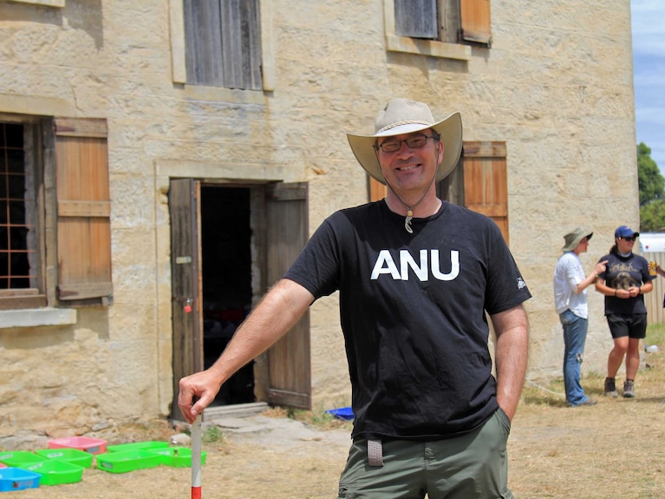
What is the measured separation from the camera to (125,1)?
7868mm

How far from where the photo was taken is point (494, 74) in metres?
10.3

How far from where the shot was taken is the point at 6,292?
7488 millimetres

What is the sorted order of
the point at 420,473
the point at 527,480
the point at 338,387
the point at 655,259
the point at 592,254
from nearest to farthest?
the point at 420,473
the point at 527,480
the point at 338,387
the point at 592,254
the point at 655,259

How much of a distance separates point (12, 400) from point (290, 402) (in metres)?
2.62

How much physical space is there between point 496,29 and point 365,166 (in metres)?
7.38

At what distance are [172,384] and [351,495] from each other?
5447 mm

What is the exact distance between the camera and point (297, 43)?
8.84 m

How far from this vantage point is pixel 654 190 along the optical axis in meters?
58.4

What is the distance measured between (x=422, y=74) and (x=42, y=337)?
4760 mm

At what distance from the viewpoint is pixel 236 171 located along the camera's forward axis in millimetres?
8448

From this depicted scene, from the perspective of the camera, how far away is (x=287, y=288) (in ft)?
9.68

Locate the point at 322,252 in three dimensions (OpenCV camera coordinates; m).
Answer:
(-0.03, 0.01, 3.01)

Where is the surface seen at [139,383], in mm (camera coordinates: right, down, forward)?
(-1663, 1148, 7935)

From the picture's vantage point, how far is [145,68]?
798 centimetres

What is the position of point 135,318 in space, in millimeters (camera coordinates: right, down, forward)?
(-1693, 597, 7935)

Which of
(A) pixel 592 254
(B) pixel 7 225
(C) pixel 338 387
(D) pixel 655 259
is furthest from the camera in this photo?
(D) pixel 655 259

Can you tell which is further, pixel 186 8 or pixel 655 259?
pixel 655 259

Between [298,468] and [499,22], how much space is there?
18.7ft

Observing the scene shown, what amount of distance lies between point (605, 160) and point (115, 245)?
6.17 m

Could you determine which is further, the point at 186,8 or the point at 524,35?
the point at 524,35

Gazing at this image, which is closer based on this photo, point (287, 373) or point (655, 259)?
point (287, 373)

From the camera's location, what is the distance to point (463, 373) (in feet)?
9.56
